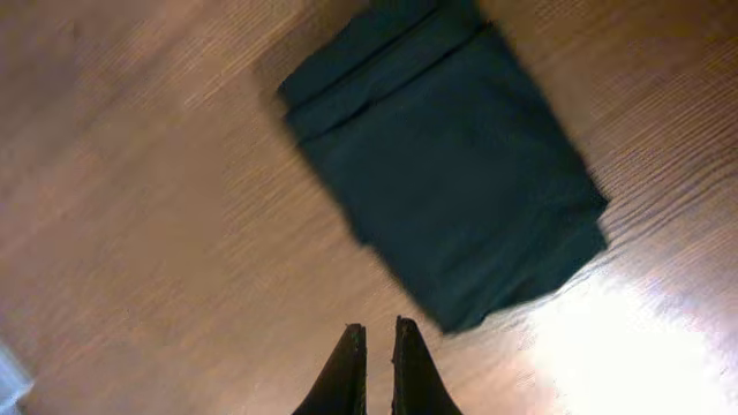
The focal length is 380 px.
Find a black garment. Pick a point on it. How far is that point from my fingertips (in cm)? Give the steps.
Where the fingertips would meet: pixel (364, 343), depth ≈ 9.5 cm
Black garment: pixel (446, 163), depth ≈ 25.6 cm
Ahead = object depth - fingertip depth = 25.6 - 9.5 = 16.1 cm
Right of the fingertips ≈ 5.6 cm
Down from the fingertips ≈ -6.4 cm
Straight-line distance = √(ahead² + right² + down²) = √(16.1² + 5.6² + (-6.4)²) = 18.2 cm
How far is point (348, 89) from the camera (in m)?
0.263
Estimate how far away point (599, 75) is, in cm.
26.7
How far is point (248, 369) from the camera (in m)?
0.294
